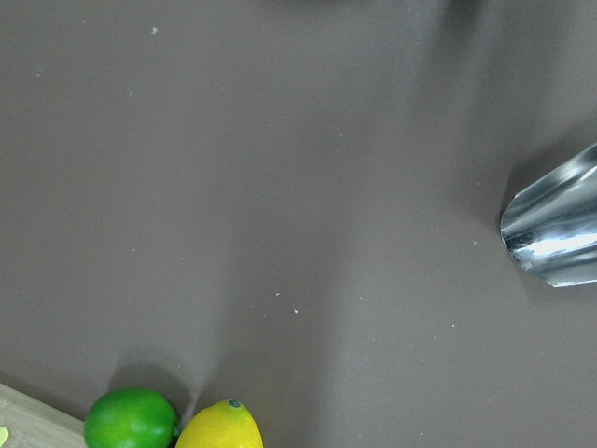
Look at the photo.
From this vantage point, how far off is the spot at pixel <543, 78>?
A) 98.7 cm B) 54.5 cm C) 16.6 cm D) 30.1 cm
D)
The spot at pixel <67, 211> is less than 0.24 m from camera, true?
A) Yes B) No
B)
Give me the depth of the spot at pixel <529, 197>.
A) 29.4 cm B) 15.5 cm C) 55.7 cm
A)
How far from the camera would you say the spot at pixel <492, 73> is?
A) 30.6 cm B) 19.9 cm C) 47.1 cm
A)
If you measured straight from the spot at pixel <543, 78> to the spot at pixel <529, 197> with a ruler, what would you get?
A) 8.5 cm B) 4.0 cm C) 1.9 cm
A)
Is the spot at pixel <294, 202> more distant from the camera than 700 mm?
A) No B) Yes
A)
